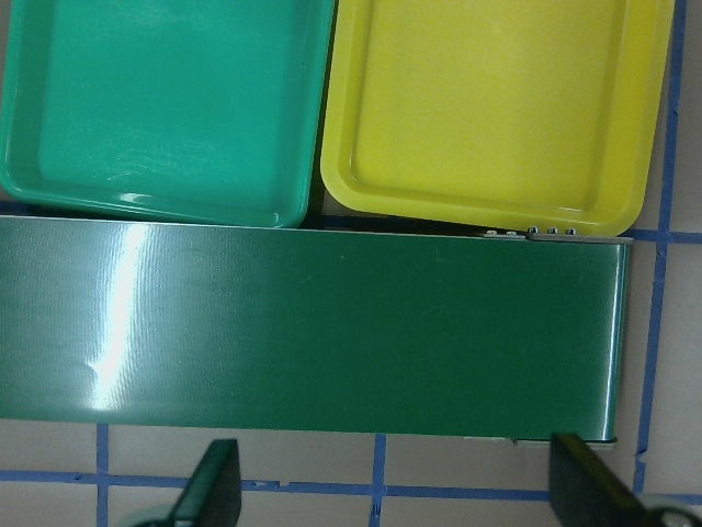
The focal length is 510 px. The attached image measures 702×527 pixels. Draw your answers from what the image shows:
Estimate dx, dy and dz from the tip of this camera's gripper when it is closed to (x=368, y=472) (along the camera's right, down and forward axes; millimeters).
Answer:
(1, 129, 295)

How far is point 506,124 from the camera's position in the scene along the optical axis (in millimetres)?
431

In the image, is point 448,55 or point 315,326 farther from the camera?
point 448,55

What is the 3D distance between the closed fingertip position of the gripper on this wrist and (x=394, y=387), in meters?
0.220

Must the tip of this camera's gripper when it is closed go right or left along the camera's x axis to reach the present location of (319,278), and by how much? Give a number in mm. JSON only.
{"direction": "left", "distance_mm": 36}

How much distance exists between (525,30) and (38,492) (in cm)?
58.4

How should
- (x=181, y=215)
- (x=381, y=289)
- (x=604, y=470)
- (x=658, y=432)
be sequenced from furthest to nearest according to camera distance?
(x=658, y=432)
(x=181, y=215)
(x=381, y=289)
(x=604, y=470)

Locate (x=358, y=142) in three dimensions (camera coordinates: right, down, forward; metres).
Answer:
(0.004, -0.102, 0.429)

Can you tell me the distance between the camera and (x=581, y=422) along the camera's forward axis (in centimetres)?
37.9

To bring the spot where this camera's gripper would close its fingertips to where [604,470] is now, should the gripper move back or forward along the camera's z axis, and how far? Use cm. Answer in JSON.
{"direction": "back", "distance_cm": 3.8}

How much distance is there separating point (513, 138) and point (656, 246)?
0.157 meters

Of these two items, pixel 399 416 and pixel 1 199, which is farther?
pixel 1 199

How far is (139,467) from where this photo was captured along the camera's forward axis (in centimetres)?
45.2

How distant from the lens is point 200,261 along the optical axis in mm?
370

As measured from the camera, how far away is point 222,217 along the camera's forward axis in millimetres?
421

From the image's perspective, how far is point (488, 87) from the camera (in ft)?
1.407

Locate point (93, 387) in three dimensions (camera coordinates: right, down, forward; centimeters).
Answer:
(-19.1, 9.1, 37.4)

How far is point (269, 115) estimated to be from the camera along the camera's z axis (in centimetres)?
42.7

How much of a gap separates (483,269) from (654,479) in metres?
0.276

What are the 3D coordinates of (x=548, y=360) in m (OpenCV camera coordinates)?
(0.144, 0.072, 0.376)

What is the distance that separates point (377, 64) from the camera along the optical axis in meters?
0.426

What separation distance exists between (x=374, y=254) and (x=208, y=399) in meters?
0.162

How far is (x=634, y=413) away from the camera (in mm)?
454

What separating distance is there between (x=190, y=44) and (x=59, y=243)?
19.2 centimetres

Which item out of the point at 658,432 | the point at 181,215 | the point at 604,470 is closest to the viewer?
the point at 604,470

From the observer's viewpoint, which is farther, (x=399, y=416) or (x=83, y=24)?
(x=83, y=24)

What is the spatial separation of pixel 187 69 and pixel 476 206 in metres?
0.265
